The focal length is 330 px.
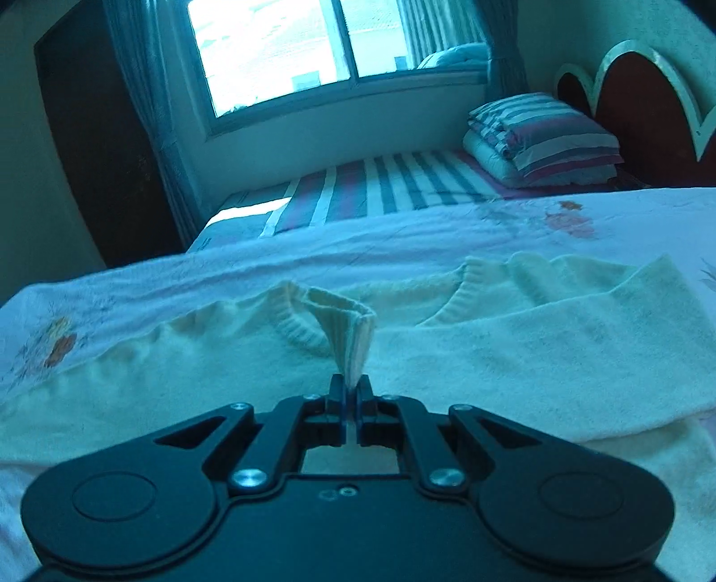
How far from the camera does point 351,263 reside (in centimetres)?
31.0

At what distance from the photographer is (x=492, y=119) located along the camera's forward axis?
1.17m

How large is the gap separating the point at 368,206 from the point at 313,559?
1.22 meters

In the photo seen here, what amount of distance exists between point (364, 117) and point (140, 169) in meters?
1.41

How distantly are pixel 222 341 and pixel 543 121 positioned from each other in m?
1.28

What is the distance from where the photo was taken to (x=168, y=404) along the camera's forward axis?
21.2cm

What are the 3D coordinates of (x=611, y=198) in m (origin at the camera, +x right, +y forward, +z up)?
(0.336, 0.320, 0.139)

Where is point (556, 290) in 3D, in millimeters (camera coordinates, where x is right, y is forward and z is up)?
(155, 220, 11)

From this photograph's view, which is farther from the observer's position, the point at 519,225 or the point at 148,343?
the point at 519,225

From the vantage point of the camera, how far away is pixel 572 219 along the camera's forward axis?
11.87 inches

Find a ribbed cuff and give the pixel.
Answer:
(347, 331)

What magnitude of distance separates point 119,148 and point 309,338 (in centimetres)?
222.4

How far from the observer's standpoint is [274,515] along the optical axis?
1.93 inches

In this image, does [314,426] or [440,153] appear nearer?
[314,426]

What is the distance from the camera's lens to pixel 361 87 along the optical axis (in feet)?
4.95

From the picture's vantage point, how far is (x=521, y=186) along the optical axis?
3.500ft

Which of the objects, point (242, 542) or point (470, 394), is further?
point (470, 394)

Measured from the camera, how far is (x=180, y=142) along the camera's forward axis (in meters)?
1.60
